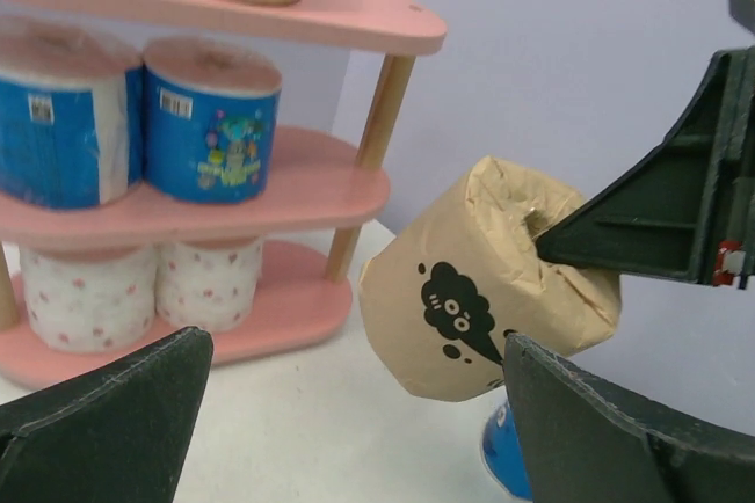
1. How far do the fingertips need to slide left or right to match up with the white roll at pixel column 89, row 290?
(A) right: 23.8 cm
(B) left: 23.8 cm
(B)
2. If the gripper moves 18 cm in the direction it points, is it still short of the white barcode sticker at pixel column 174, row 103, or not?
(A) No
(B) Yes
(B)
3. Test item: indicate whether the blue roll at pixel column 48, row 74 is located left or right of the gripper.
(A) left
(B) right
(A)
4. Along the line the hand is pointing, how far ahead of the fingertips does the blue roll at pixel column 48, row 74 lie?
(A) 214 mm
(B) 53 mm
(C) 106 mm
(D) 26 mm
(A)
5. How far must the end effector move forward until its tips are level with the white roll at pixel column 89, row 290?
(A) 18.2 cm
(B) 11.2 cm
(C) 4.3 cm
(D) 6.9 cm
(A)
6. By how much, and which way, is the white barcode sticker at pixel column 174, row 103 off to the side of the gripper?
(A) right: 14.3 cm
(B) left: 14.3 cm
(B)
